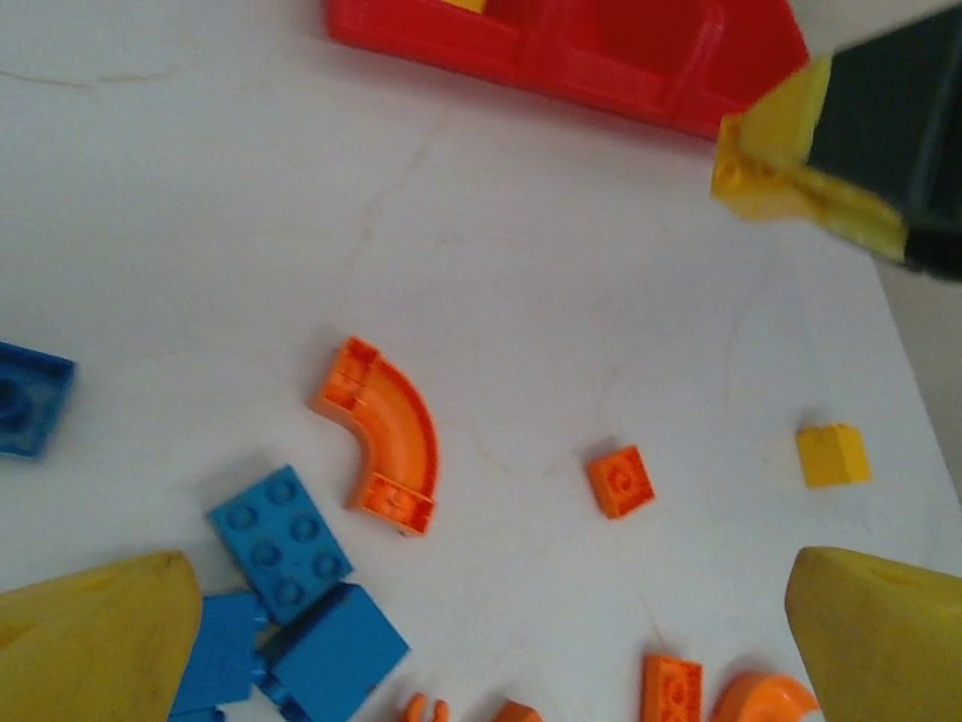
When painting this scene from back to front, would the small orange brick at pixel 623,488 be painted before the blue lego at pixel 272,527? Yes
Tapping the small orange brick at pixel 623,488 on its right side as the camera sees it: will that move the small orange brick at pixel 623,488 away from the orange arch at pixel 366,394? No
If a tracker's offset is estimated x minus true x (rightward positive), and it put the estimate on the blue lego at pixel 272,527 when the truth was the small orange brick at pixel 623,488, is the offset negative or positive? Negative
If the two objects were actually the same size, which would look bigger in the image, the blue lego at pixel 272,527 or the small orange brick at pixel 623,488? The blue lego
